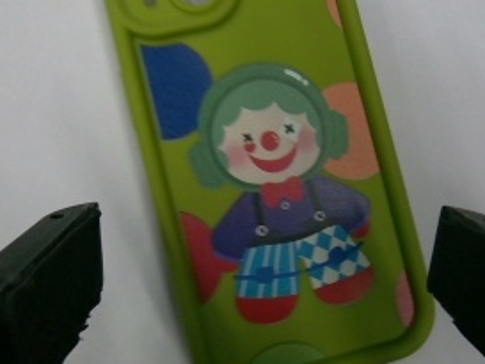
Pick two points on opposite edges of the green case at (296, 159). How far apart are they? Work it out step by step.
True size ≈ 7.4 cm
Opposite edges: (154, 195), (390, 136)
Apparent size = √((390 - 154)² + (195 - 136)²) = 243 px
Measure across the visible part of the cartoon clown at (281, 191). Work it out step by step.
True size ≈ 6.7 cm
Opposite edges: (249, 67), (305, 281)
Apparent size = √((305 - 249)² + (281 - 67)²) = 221 px
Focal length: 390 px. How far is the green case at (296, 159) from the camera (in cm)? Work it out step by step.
Distance = focal length · true size / apparent size = 390 · 7.4 / 243 = 11.9 cm
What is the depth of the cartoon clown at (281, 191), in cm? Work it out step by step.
Distance = focal length · true size / apparent size = 390 · 6.7 / 221 = 11.8 cm
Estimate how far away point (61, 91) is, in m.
0.12
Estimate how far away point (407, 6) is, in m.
0.13
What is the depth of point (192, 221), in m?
0.12
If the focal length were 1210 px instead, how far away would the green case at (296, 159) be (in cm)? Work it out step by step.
Distance = focal length · true size / apparent size = 1210 · 7.4 / 243 = 36.8 cm
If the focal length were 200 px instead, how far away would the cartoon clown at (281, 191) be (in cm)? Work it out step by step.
Distance = focal length · true size / apparent size = 200 · 6.7 / 221 = 6.1 cm
